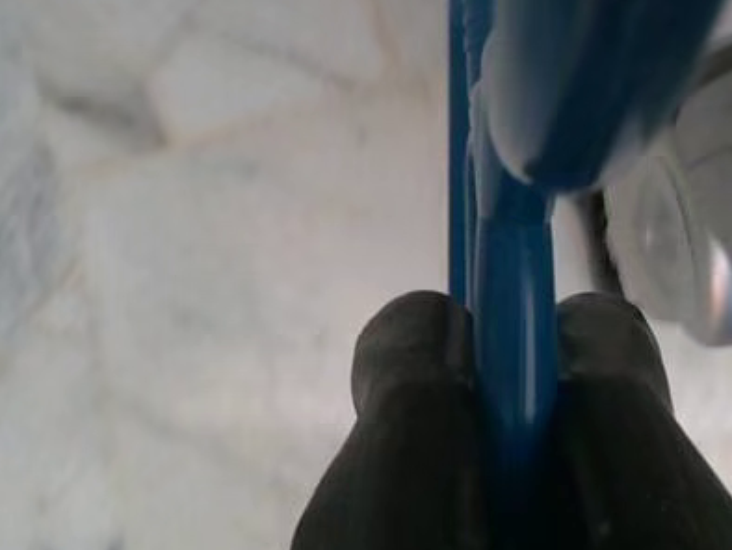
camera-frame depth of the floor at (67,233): 26.9 inches.
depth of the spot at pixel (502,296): 3.0 inches.
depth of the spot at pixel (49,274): 27.3 inches.
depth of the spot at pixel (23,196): 27.0 inches.
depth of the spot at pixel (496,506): 2.8 inches.
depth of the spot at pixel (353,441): 2.8 inches.
